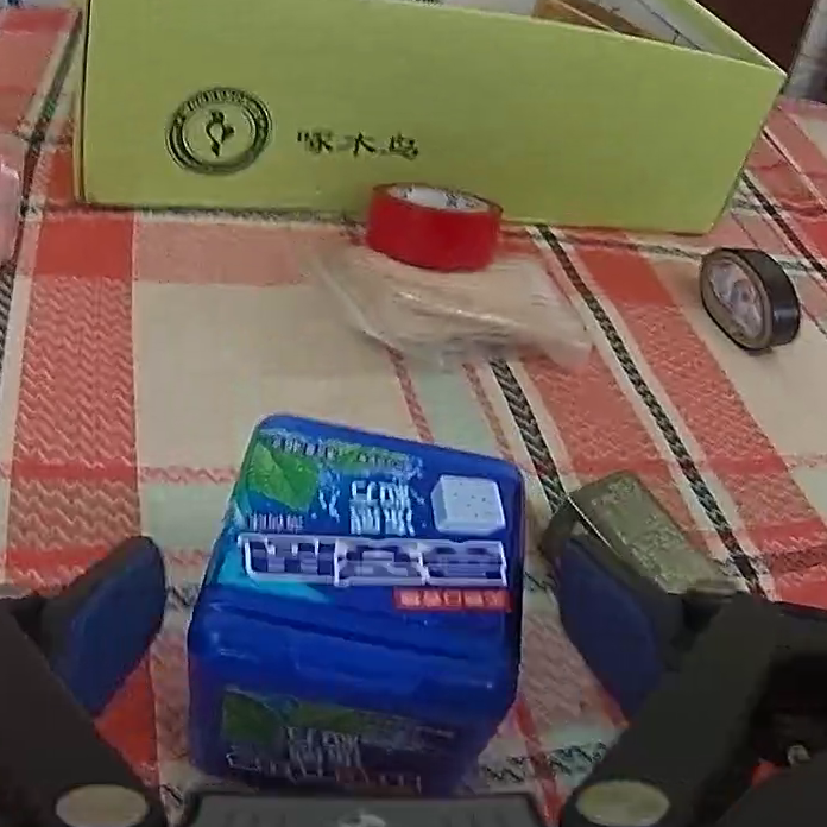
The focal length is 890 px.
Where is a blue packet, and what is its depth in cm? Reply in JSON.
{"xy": [363, 584], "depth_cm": 13.3}
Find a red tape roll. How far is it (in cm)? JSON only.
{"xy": [422, 225], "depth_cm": 29.0}
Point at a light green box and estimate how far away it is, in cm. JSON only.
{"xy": [218, 90], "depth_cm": 28.0}
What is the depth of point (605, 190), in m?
0.349
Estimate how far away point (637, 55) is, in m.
0.305
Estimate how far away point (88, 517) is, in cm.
20.3
